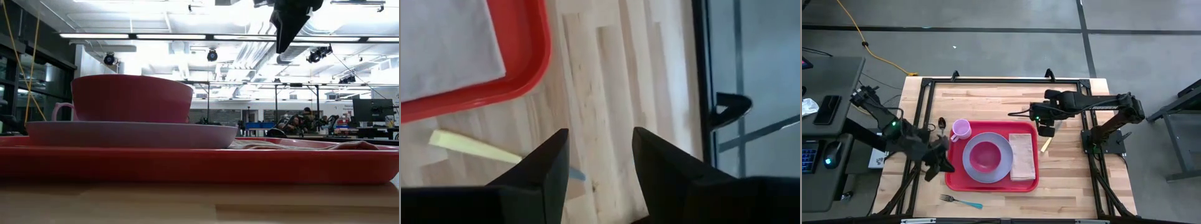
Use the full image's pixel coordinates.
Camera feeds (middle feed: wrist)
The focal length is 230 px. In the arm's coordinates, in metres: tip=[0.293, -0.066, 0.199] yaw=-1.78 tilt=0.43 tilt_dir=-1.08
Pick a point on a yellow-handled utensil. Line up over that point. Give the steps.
Yellow-handled utensil: pixel (473, 149)
Going straight down, the gripper lands at: (534, 99)
Error right in the image ~ -0.077 m
Error up in the image ~ -0.058 m
Image right, in the arm's axes = (cos(yaw), sin(yaw)) = (cos(-1.78), sin(-1.78)) = (-0.208, -0.978)
Image up, in the arm's axes = (-sin(yaw), cos(yaw)) = (0.978, -0.208)
Move = error right * image right + error up * image up = -0.077 * (-0.208, -0.978) + (-0.058) * (0.978, -0.208) = (-0.041, 0.087) m
New position = tip + move = (0.293, -0.066) + (-0.041, 0.087) = (0.252, 0.021) m
Length of the move = sqrt((-0.041)**2 + 0.087**2) = 0.096 m
Lined up already (within 0.02 m)? 0.096 >= 0.02, so no
